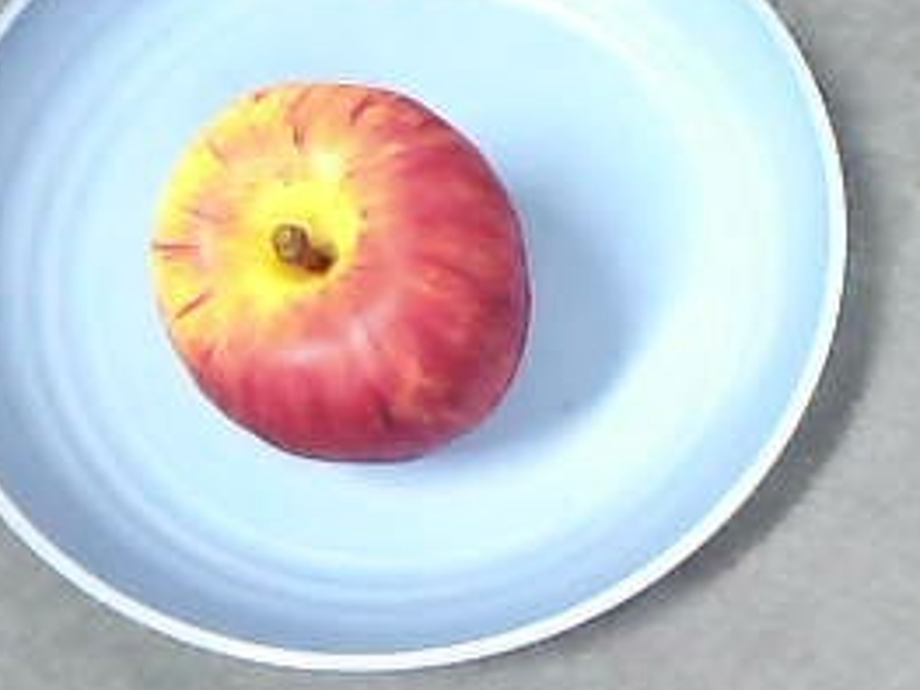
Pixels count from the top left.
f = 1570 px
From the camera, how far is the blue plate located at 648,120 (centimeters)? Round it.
Its depth is about 38 cm.
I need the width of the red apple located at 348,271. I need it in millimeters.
69 mm
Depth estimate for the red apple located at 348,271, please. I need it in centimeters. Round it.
Depth: 29 cm.
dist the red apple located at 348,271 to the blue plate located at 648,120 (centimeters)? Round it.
My estimate is 11 cm.
